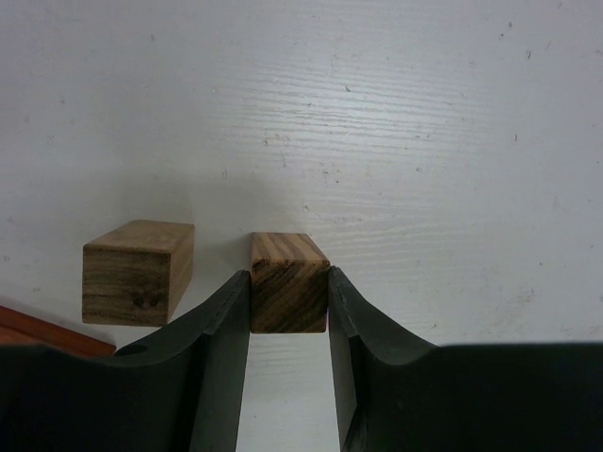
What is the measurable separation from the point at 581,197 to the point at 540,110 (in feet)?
0.195

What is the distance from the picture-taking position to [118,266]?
0.427 ft

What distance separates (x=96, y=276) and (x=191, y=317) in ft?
0.184

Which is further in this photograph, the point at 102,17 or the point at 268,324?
the point at 102,17

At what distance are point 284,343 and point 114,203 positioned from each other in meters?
0.115

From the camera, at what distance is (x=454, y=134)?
0.201 m

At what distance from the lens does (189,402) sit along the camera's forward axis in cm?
6.6

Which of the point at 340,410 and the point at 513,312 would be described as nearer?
the point at 340,410

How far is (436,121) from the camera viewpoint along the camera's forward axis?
0.198 meters

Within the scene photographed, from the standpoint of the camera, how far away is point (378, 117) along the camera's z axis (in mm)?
193

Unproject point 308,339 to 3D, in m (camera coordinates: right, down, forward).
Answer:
(0.003, 0.062, 0.209)

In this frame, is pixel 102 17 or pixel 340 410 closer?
pixel 340 410

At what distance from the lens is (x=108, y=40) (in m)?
0.169

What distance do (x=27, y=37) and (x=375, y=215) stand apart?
0.184 metres

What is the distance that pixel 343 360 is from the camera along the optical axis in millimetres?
95

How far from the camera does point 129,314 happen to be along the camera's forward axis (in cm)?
13.4

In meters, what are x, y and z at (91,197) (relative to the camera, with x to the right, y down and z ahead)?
(-0.103, -0.015, 0.179)

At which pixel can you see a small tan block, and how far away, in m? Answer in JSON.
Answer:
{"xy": [287, 252], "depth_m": 0.150}
